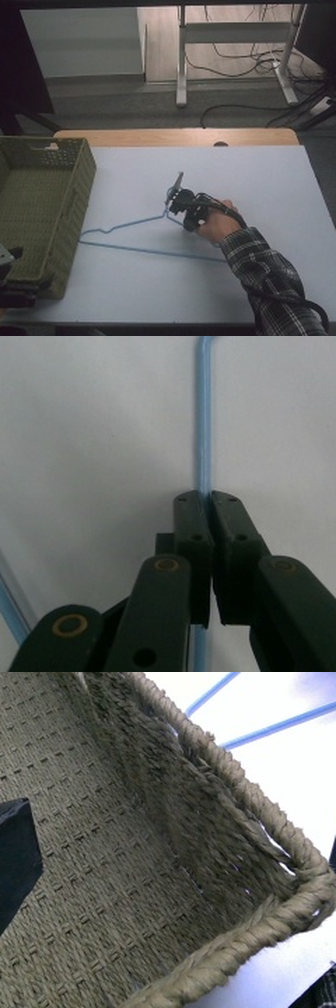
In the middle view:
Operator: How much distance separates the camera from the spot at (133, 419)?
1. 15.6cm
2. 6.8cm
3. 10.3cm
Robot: 3. 10.3cm
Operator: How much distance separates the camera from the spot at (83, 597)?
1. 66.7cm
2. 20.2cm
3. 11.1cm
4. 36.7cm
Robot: 3. 11.1cm
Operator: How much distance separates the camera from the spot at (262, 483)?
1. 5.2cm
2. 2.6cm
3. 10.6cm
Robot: 3. 10.6cm
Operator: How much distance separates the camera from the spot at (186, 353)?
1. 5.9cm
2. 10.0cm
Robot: 2. 10.0cm
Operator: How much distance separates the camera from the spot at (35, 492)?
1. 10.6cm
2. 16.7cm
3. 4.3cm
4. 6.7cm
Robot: 1. 10.6cm
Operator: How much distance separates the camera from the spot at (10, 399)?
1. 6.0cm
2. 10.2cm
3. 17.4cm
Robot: 2. 10.2cm
